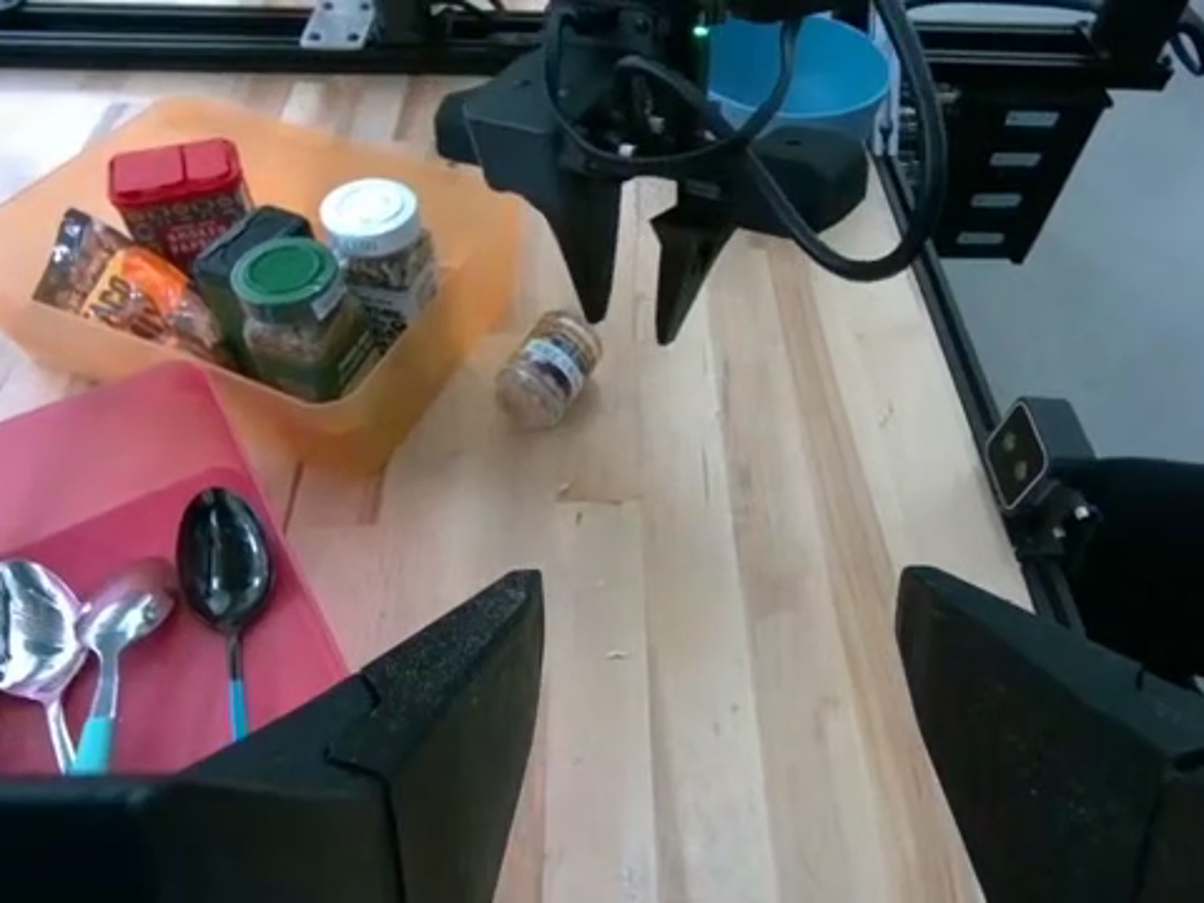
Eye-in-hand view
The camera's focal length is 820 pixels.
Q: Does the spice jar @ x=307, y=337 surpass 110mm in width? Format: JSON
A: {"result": false}
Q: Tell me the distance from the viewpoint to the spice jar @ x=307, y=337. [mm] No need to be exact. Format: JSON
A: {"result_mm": 365}
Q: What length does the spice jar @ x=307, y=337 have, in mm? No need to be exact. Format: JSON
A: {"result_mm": 76}
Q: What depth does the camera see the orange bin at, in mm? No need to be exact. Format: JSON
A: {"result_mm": 384}
